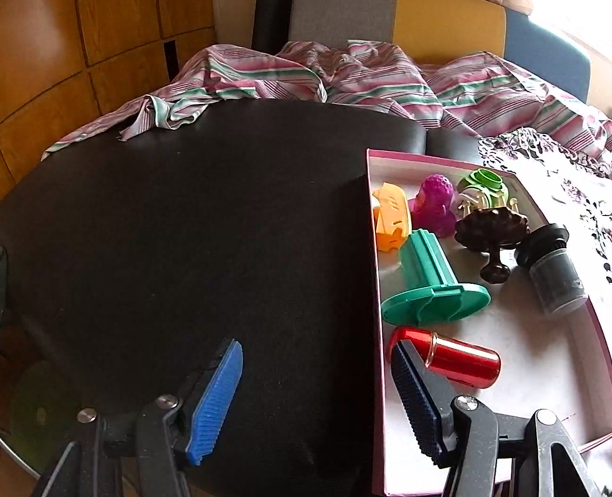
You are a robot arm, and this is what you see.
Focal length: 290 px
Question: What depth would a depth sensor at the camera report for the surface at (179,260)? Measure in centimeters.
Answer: 23.9 centimetres.

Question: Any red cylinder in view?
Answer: Yes.

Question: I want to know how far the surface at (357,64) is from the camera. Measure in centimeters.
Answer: 62.0 centimetres.

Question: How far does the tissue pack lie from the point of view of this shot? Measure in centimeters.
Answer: No tissue pack visible.

